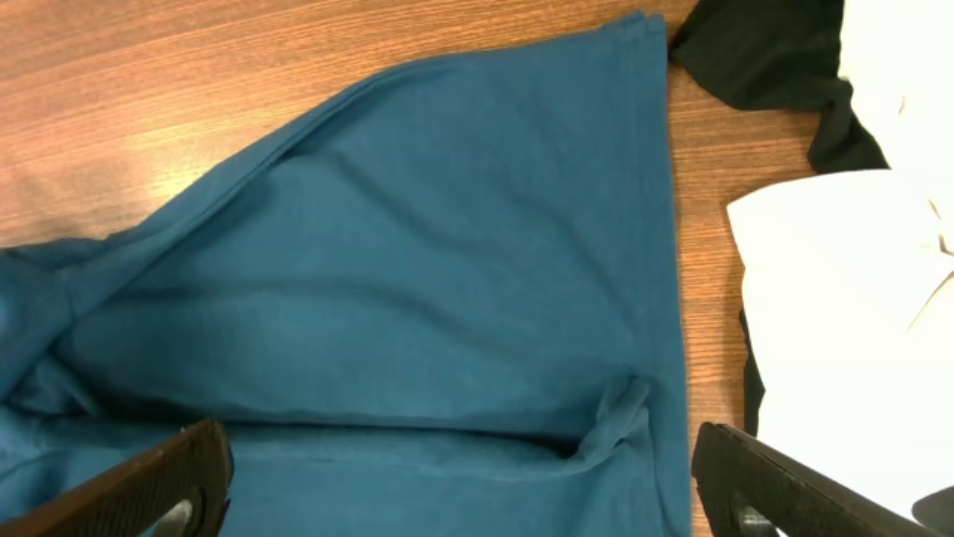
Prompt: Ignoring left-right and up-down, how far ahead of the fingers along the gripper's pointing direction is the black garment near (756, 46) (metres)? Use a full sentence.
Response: The axial distance from the jaws to the black garment near (756, 46) is 0.226 metres.

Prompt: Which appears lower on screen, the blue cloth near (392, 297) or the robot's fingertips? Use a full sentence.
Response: In the image, the robot's fingertips appear lower than the blue cloth near (392, 297).

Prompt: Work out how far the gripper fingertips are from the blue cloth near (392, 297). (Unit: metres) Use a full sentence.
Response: The gap between the jaw tips and the blue cloth near (392, 297) is about 0.243 metres.

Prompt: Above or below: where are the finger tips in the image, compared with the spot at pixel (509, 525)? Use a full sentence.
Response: The finger tips appear above the spot at pixel (509, 525) in the image.

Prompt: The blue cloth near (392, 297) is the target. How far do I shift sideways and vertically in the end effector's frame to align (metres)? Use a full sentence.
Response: To center the blue cloth near (392, 297) on the tool axis, the gripper moves 0.056 metres to the left and 0.085 metres down.

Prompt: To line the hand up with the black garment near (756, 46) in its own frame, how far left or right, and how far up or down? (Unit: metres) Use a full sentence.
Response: The sideways and vertical offset from the gripper's axis to the black garment near (756, 46) is 0.158 metres to the right and 0.072 metres up.

